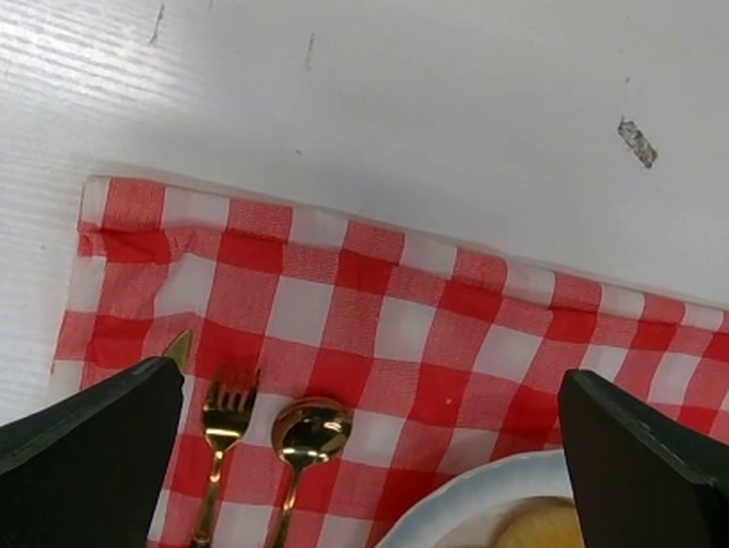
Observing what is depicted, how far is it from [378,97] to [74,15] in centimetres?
13.2

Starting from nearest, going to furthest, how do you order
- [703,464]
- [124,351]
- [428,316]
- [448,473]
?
1. [703,464]
2. [124,351]
3. [428,316]
4. [448,473]

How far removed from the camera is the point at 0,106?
297 millimetres

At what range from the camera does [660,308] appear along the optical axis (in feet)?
1.25

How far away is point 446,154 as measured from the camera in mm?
342

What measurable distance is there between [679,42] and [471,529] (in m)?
0.28

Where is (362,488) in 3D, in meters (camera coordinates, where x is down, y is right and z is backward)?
(0.115, -0.001, -0.375)

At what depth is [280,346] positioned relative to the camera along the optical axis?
33.9 cm

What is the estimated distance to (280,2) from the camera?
1.015 ft

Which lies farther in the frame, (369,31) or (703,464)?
(369,31)

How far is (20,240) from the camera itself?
12.30 inches

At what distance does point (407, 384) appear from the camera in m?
0.36

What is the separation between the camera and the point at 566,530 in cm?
37.1

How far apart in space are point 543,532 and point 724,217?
20.1cm

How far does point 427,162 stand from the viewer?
0.34m

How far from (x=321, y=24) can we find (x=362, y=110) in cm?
4.1

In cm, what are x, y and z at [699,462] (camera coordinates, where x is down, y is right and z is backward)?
(2.5, 4.5, -9.1)

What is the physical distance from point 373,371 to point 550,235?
4.58 inches

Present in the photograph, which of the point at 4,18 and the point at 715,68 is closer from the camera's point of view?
the point at 4,18

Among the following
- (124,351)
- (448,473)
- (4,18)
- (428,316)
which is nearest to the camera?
(4,18)

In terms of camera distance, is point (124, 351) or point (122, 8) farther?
point (124, 351)

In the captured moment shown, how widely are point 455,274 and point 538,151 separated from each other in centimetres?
7.5

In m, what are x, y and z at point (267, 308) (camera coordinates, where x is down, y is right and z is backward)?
(0.017, -0.045, -0.331)
